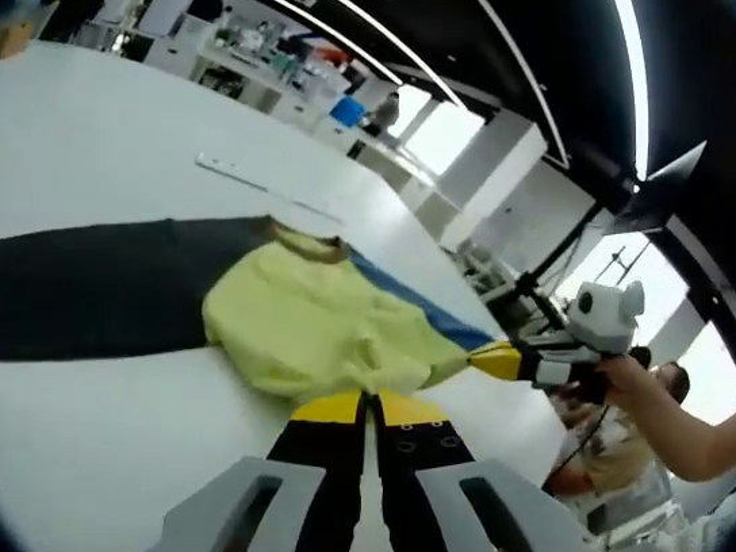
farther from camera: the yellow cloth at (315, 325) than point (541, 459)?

no

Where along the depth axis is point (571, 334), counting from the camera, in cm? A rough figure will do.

24

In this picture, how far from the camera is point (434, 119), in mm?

5474

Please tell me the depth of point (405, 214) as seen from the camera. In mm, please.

943

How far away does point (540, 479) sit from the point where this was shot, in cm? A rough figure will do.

30

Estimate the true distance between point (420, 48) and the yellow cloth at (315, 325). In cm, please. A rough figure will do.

573

